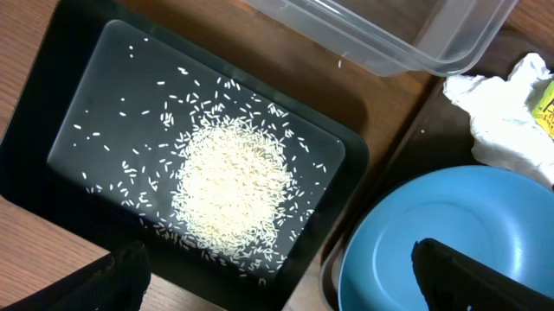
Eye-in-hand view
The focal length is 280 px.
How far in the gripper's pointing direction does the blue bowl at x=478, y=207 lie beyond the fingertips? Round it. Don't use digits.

Fourteen centimetres.

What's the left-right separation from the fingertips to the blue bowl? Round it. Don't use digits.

Right eighteen centimetres.

